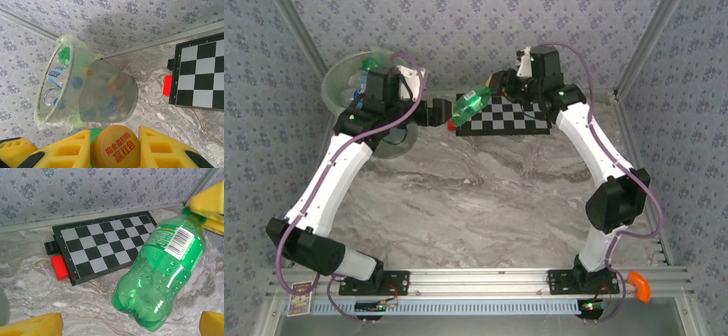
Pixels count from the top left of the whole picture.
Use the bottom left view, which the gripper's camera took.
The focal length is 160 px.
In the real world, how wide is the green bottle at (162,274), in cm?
5.5 centimeters
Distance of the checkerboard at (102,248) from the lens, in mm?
469 millimeters
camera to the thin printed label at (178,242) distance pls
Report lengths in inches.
5.8 inches
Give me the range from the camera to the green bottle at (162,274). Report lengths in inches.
5.7 inches
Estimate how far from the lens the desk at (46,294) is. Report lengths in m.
0.398 meters
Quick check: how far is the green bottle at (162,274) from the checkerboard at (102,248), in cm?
34.6 centimeters
